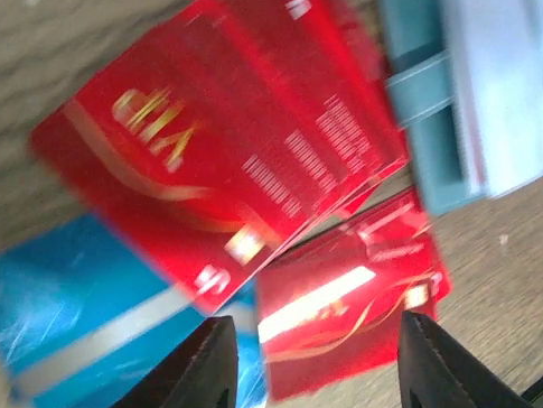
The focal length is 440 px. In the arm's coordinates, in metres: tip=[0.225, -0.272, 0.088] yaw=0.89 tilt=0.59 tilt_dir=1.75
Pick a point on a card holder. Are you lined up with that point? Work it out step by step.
Card holder: at (419, 87)
Going straight down, the gripper lands at: (238, 276)
Error right in the image ≈ 0.074 m
Error up in the image ≈ 0.074 m
Image right, in the arm's axes = (cos(yaw), sin(yaw)) = (cos(0.89), sin(0.89)) = (0.629, 0.777)
Image up, in the arm's axes = (-sin(yaw), cos(yaw)) = (-0.777, 0.629)
Move = error right × image right + error up × image up = 0.074 × (0.629, 0.777) + 0.074 × (-0.777, 0.629) = (-0.011, 0.104) m
Target = tip + move = (0.225, -0.272) + (-0.011, 0.104) = (0.214, -0.168) m
Distance to move = √((-0.011)² + 0.104²) = 0.105 m
Lined up (within 0.02 m)? 0.105 ≥ 0.02, so no
